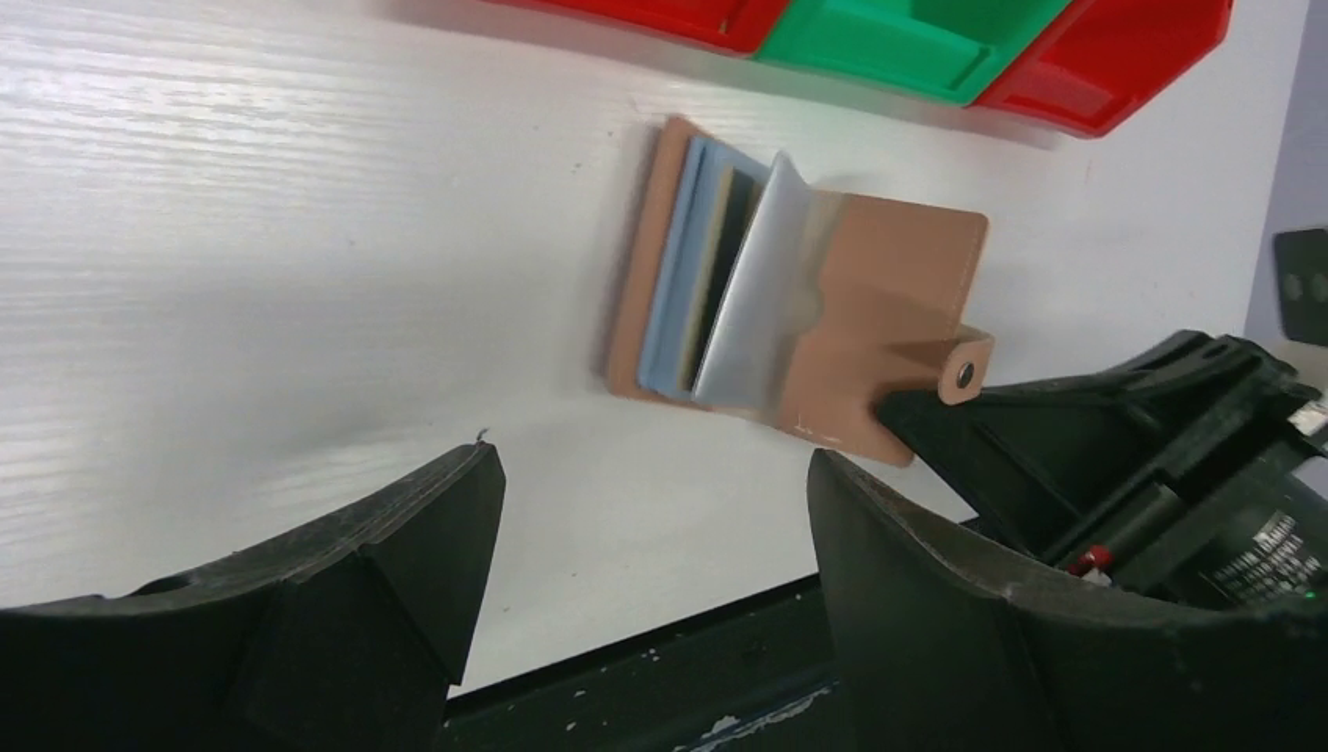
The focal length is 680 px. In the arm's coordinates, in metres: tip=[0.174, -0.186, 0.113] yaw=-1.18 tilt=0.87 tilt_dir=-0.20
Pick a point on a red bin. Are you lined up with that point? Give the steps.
Red bin: pixel (1118, 47)
Where the gripper would land if lowered straight down: (494, 379)
Offset right in the image ~ 0.312 m
Offset up in the image ~ 0.144 m
Image right, in the arm's axes = (cos(yaw), sin(yaw)) = (cos(-1.18), sin(-1.18)) = (0.381, -0.925)
Image up, in the arm's axes = (-sin(yaw), cos(yaw)) = (0.925, 0.381)
Move = offset right * image right + offset up * image up = 0.312 * (0.381, -0.925) + 0.144 * (0.925, 0.381) = (0.252, -0.234) m
Target = tip + move = (0.174, -0.186) + (0.252, -0.234) = (0.426, -0.420) m
Distance to move = sqrt(0.252**2 + (-0.234)**2) = 0.344 m
Lined up (within 0.02 m)? 0.344 >= 0.02, so no
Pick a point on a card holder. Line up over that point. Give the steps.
Card holder: pixel (837, 329)
Where the gripper would land if lowered straight down: (494, 379)
Offset right in the image ~ 0.126 m
Offset up in the image ~ 0.013 m
Image right, in the arm's axes = (cos(yaw), sin(yaw)) = (cos(-1.18), sin(-1.18)) = (0.381, -0.925)
Image up, in the arm's axes = (-sin(yaw), cos(yaw)) = (0.925, 0.381)
Move = offset right * image right + offset up * image up = 0.126 * (0.381, -0.925) + 0.013 * (0.925, 0.381) = (0.060, -0.112) m
Target = tip + move = (0.174, -0.186) + (0.060, -0.112) = (0.234, -0.298) m
Distance to move = sqrt(0.060**2 + (-0.112)**2) = 0.127 m
Lined up already (within 0.02 m)? 0.127 >= 0.02, so no
